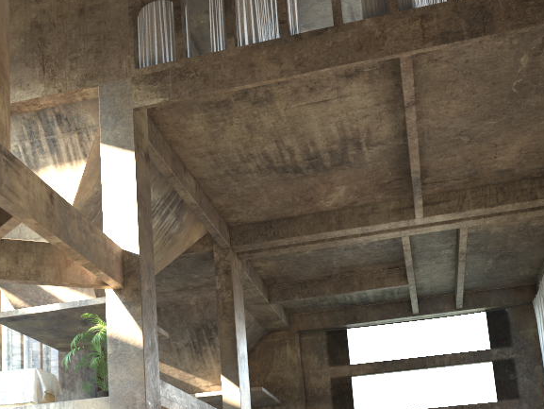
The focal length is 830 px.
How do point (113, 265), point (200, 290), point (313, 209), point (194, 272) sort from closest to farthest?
1. point (113, 265)
2. point (313, 209)
3. point (194, 272)
4. point (200, 290)

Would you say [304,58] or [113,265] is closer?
[113,265]

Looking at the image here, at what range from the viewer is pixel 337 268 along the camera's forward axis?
25069 mm

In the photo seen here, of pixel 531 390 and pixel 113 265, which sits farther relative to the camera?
pixel 531 390

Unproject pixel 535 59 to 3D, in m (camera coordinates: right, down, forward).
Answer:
(4.47, -2.37, 15.36)

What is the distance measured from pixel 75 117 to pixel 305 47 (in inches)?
168

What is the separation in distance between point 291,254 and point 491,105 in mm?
8347

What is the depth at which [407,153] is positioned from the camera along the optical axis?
18.3m

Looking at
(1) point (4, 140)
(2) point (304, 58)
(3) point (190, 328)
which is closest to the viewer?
(1) point (4, 140)

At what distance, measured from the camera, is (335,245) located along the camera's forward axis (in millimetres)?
21509

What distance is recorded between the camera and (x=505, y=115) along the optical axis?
17127mm

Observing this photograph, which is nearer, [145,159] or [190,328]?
[145,159]

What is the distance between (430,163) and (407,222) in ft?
6.78

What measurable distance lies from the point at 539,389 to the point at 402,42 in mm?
17370

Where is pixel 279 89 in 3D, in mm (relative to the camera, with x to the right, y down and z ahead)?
(112, -1977, 15381)

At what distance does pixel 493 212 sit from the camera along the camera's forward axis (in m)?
20.3

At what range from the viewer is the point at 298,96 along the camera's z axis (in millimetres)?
15686

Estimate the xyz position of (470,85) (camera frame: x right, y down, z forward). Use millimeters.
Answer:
(3537, -2049, 15937)

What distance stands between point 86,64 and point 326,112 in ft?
14.9

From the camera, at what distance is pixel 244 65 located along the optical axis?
14151 millimetres

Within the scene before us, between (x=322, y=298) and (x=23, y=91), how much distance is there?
15.1 meters

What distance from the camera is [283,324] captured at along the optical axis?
93.6 ft

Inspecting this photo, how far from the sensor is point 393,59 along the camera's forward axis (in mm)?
14869
